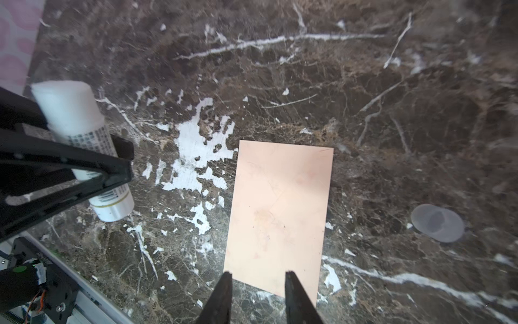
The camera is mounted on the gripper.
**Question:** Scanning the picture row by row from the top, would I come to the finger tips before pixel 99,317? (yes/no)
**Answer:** yes

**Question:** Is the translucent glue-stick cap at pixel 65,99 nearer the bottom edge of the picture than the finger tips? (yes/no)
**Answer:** no

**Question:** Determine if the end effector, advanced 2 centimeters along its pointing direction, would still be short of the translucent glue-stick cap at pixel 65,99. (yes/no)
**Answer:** yes

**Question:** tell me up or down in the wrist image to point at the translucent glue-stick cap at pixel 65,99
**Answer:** up

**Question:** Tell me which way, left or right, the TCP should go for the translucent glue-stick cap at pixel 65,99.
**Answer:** left

